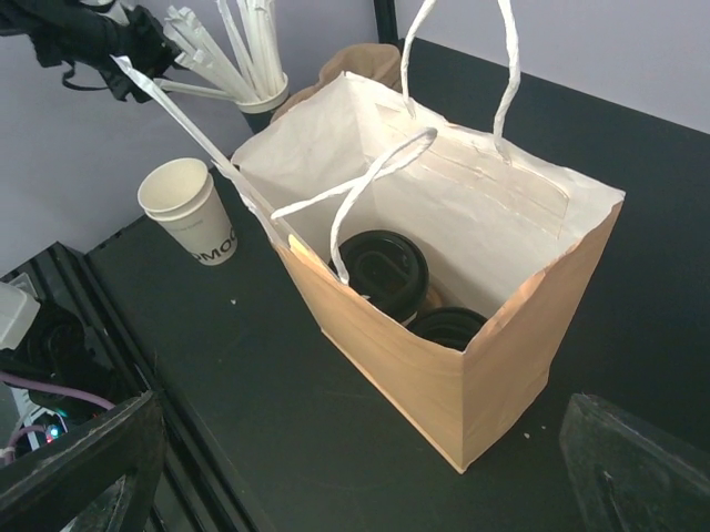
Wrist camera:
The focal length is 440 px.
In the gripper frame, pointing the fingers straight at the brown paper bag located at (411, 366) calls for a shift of 28 millimetres right and 78 millimetres down.
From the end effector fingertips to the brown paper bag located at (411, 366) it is 142 millimetres.
